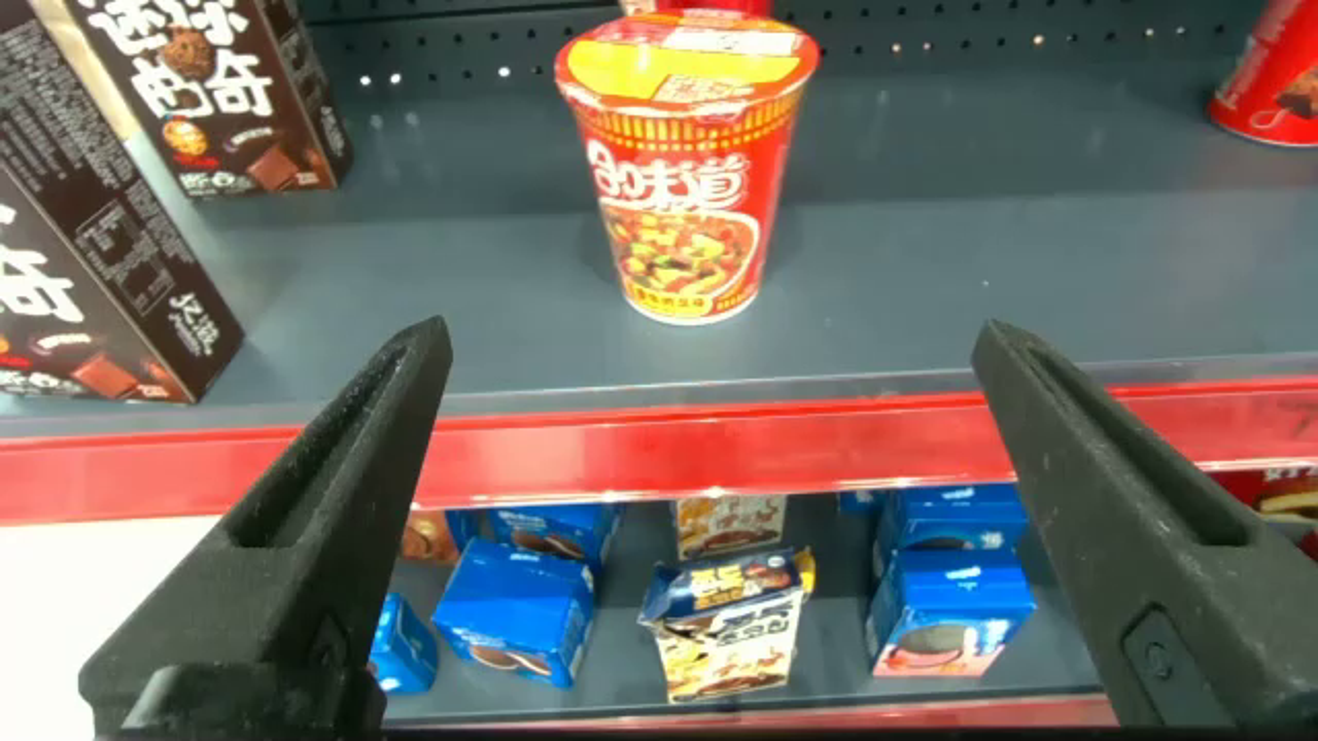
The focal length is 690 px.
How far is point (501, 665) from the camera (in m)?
0.594
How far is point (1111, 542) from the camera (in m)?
0.088
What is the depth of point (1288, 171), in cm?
35.6
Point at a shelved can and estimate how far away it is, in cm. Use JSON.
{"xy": [680, 81], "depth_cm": 22.6}
